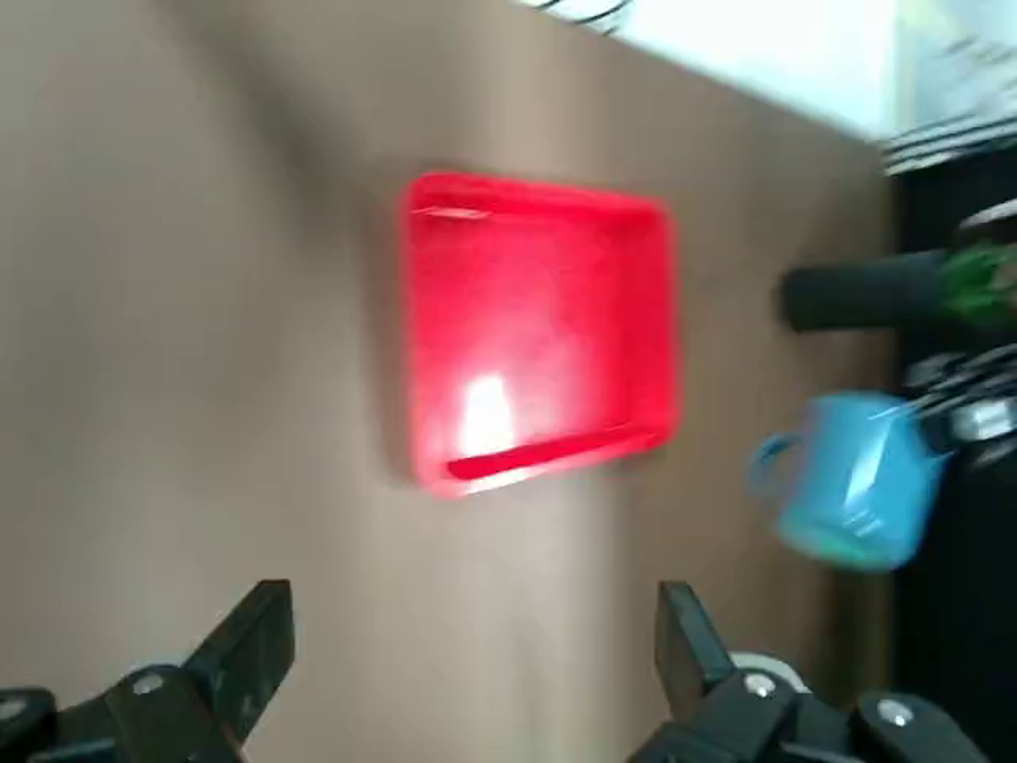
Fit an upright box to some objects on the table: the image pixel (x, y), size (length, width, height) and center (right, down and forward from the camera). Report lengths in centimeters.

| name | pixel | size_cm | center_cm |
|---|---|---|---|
| red plastic tray | [541, 317] | [29.8, 26.6, 4.6] | [4.5, -4.8, 59.5] |

